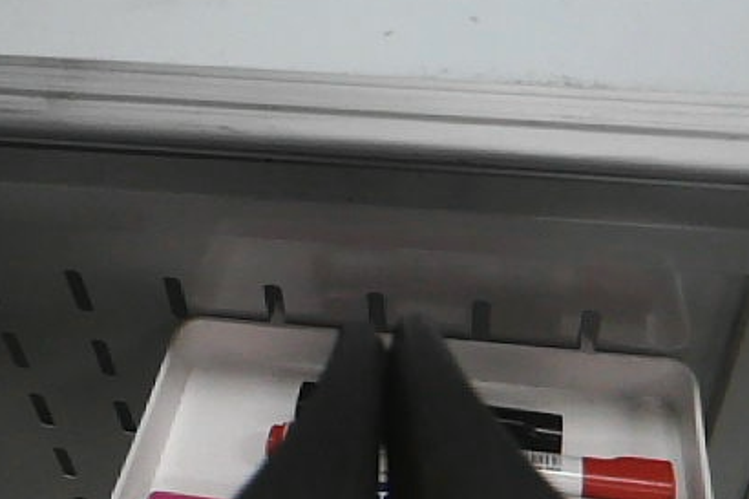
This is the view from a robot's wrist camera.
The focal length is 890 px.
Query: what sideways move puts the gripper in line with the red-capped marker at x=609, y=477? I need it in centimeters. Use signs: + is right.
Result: +7.5
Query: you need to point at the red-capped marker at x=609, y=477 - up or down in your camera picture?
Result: down
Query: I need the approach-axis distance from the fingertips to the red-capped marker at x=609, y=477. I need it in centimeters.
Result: 15.3
